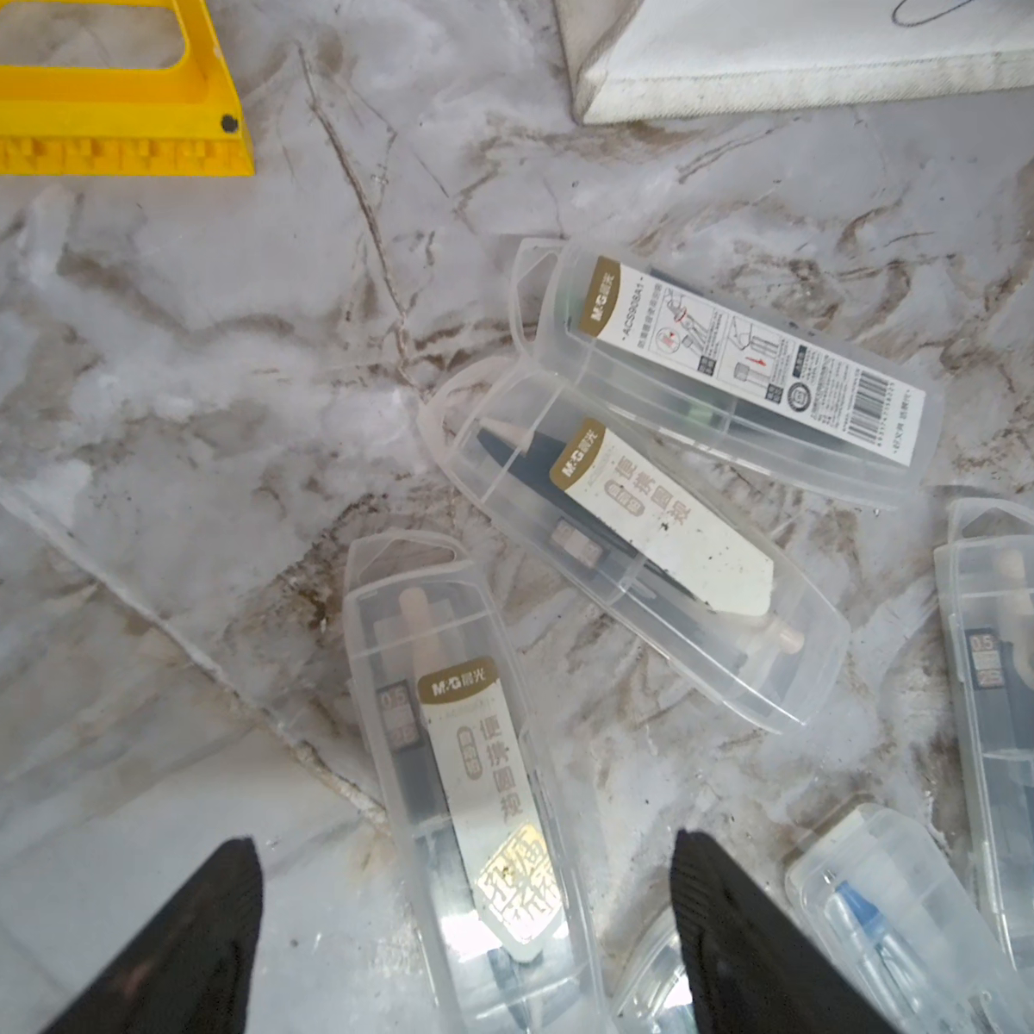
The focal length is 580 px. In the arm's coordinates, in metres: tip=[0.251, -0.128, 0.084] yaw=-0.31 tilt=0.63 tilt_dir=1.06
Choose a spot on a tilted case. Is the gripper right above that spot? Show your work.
Tilted case: pixel (630, 536)
Spot straight below the gripper: (437, 765)
Offset right in the picture ≈ 0.055 m
Offset up in the picture ≈ 0.061 m
Picture right, in the arm's axes = (cos(yaw), sin(yaw)) = (cos(-0.31), sin(-0.31)) = (0.952, -0.305)
Picture up, in the arm's axes = (-sin(yaw), cos(yaw)) = (0.305, 0.952)
Move = offset right × picture right + offset up × picture up = 0.055 × (0.952, -0.305) + 0.061 × (0.305, 0.952) = (0.071, 0.041) m
Goal = tip + move = (0.251, -0.128) + (0.071, 0.041) = (0.322, -0.087) m
Distance to move = √(0.071² + 0.041²) = 0.082 m
Lined up (within 0.02 m)? 0.082 ≥ 0.02, so no
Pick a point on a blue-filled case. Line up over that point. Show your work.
Blue-filled case: pixel (897, 902)
Spot straight below the gripper: (437, 765)
Offset right in the picture ≈ 0.143 m
Offset up in the picture ≈ -0.043 m
Picture right, in the arm's axes = (cos(yaw), sin(yaw)) = (cos(-0.31), sin(-0.31)) = (0.952, -0.305)
Picture up, in the arm's axes = (-sin(yaw), cos(yaw)) = (0.305, 0.952)
Move = offset right × picture right + offset up × picture up = 0.143 × (0.952, -0.305) + (-0.043) × (0.305, 0.952) = (0.123, -0.085) m
Goal = tip + move = (0.251, -0.128) + (0.123, -0.085) = (0.374, -0.213) m
Distance to move = √(0.123² + (-0.085)²) = 0.150 m
Lined up before moving (within 0.02 m)? 0.150 ≥ 0.02, so no
